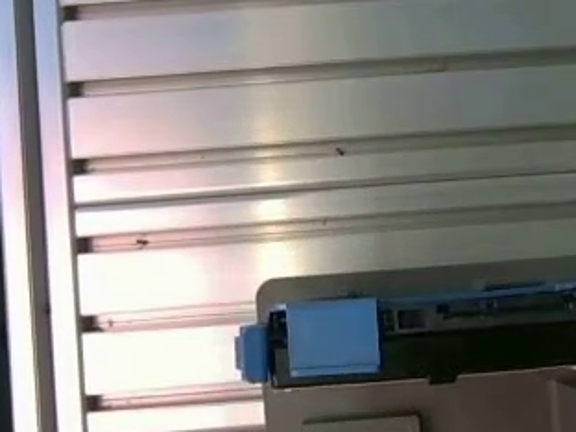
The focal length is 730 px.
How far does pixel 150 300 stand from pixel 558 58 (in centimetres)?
24.4

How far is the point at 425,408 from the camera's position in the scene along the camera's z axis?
34.8 cm

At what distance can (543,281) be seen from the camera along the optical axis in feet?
1.15

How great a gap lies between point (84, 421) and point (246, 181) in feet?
0.48

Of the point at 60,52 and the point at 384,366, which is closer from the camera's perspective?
the point at 384,366

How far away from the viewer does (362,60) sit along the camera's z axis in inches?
15.05

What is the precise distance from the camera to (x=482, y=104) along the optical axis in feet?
1.22

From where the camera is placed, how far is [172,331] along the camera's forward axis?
1.241 feet

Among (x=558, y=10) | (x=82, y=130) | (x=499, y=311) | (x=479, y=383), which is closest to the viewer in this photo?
(x=499, y=311)

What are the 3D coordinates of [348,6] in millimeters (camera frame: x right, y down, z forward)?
(32, -108, 386)

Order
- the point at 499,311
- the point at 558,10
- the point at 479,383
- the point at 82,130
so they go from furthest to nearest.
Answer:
the point at 82,130 → the point at 558,10 → the point at 479,383 → the point at 499,311

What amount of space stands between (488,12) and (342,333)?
0.770 ft

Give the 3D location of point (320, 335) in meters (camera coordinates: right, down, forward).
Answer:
(0.009, 0.034, 0.209)

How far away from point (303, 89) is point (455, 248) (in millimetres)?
112

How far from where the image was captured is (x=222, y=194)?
38.4 cm

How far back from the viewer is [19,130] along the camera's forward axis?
0.40m

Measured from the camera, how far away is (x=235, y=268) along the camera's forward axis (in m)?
0.38

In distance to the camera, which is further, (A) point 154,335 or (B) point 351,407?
(A) point 154,335

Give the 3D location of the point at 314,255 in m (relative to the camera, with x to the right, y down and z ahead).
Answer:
(0.014, 0.020, 0.373)

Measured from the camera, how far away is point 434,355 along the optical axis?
0.21 metres

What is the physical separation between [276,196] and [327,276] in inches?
1.92

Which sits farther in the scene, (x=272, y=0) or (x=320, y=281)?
(x=272, y=0)
